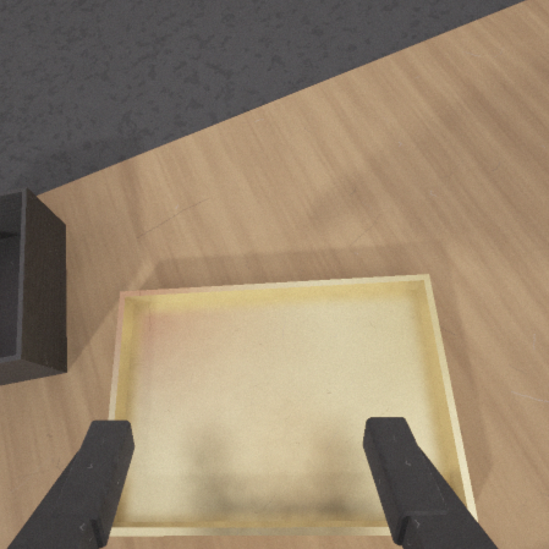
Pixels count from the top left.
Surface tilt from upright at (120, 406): 4°
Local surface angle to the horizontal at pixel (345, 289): 84°
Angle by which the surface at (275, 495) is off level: 0°
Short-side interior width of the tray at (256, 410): 75 mm
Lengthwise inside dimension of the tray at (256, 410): 107 mm
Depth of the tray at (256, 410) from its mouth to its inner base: 10 mm
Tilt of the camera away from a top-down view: 22°
